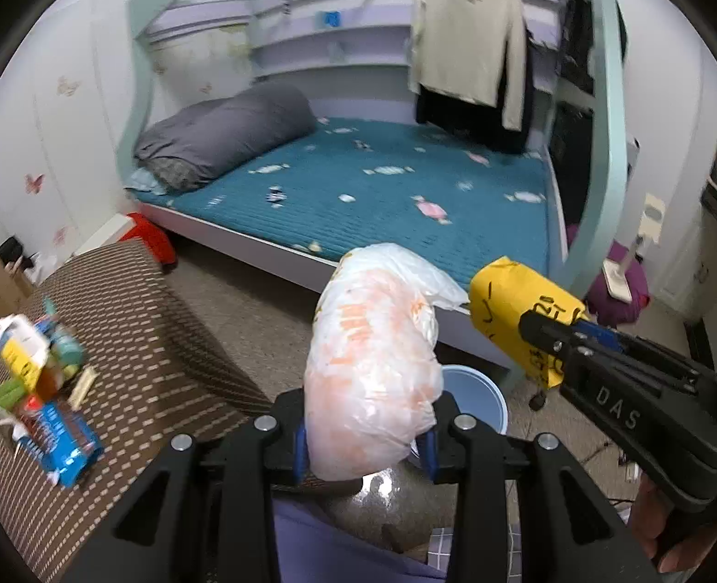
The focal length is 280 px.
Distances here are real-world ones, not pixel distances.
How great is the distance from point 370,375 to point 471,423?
32 mm

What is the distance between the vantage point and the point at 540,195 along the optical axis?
814mm

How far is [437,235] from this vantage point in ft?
2.192

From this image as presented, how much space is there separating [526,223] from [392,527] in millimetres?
922

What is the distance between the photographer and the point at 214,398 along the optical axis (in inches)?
8.52

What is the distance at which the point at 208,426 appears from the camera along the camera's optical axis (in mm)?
184

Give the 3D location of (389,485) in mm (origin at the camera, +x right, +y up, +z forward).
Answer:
(86, -537, 651)

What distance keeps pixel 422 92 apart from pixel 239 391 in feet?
4.299

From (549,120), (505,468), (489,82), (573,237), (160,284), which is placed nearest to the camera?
(505,468)

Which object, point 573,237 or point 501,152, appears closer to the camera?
point 573,237

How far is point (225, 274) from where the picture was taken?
1.253m

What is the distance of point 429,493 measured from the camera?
623mm

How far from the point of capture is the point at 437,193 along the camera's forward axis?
0.821 m

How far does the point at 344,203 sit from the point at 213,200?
513 millimetres

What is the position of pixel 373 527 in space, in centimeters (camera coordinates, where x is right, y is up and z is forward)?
(3.9, -63.5, 56.7)

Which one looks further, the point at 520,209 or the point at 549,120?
the point at 549,120

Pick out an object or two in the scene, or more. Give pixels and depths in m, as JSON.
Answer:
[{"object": "brown patterned cushion", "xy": [143, 340], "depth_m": 0.178}, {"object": "crumpled white plastic bag", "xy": [373, 363], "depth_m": 0.076}, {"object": "pale blue bin", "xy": [479, 395], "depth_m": 0.613}]

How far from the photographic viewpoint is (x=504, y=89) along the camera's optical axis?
74.0 cm
